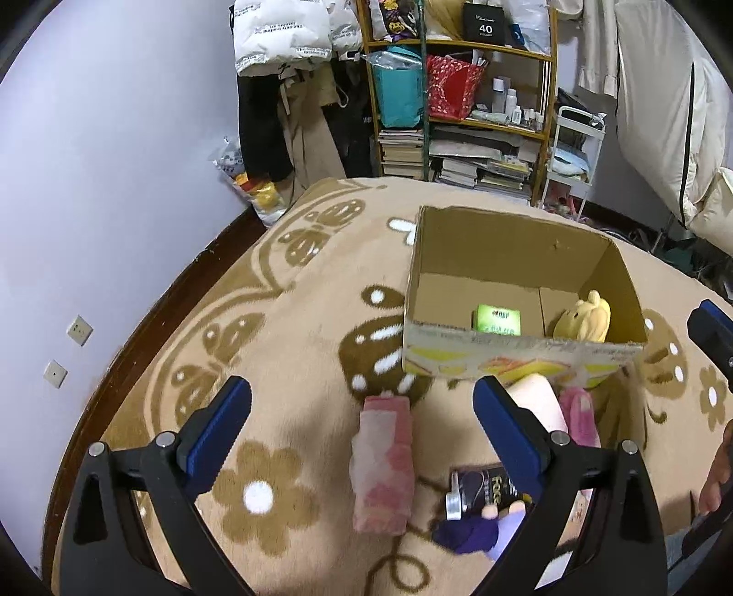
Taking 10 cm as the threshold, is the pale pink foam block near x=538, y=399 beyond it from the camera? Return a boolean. True
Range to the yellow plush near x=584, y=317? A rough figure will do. The depth is 21 cm.
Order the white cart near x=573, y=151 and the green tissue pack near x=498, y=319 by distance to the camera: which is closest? The green tissue pack is closer to the camera.
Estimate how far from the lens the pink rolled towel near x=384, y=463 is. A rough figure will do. Roughly 22 cm from the viewpoint.
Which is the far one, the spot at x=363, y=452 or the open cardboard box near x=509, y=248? It would be the open cardboard box near x=509, y=248.
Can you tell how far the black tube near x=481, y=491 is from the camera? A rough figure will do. Depth: 18 cm.
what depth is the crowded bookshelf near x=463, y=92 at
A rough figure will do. It's roughly 76 cm from the lens.
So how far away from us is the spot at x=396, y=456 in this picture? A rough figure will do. It's roughly 22 cm from the lens.
